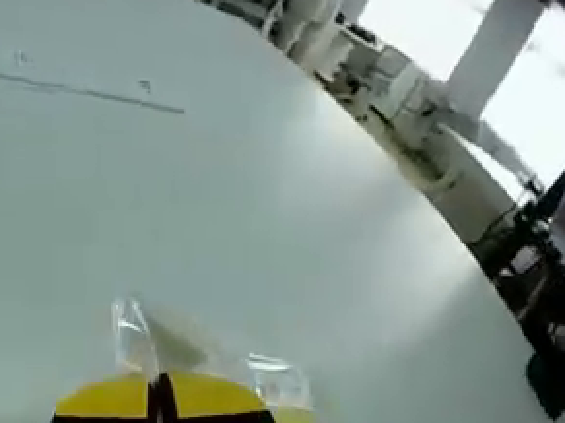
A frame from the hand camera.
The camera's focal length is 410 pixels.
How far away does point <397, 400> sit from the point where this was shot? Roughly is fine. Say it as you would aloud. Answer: ten inches
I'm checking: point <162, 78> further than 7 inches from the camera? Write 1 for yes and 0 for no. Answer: 1
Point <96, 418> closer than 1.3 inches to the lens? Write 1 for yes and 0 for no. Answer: 0
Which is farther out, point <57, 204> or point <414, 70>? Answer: point <414, 70>
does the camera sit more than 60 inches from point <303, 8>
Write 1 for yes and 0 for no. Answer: 1
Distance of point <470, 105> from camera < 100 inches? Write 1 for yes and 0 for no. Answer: 0
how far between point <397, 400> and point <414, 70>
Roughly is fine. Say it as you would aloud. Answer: one hundred eighty-nine inches
